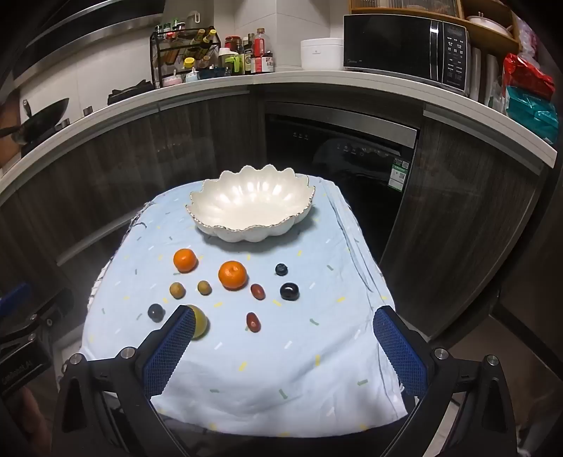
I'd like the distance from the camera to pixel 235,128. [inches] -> 30 in
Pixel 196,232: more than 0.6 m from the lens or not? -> No
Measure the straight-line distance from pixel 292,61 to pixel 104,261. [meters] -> 1.19 m
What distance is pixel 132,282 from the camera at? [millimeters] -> 352 mm
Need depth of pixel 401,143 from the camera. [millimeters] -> 436 mm
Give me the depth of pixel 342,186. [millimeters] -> 663 mm
